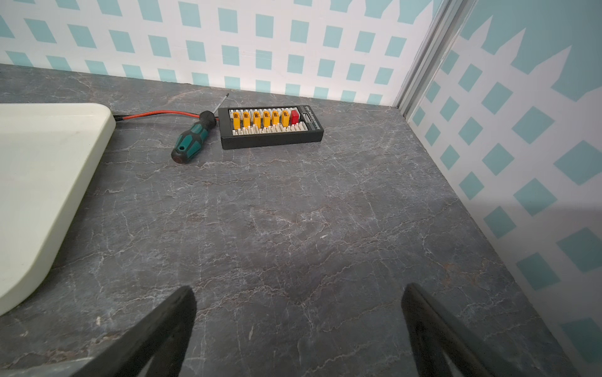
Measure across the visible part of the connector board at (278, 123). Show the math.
Real size ≈ 14.5 cm
Edges: (219, 129), (318, 120)
Size in pixels = √((318 - 219)² + (129 - 120)²) = 99 px
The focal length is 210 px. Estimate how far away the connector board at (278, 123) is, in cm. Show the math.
Distance from the camera = focal length × real size / size in pixels = 210 × 14.5 / 99 = 30.8 cm
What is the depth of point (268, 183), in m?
0.257
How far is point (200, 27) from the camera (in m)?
0.368
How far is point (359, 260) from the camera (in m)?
0.208
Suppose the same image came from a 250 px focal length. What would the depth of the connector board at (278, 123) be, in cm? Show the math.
Distance from the camera = focal length × real size / size in pixels = 250 × 14.5 / 99 = 36.6 cm
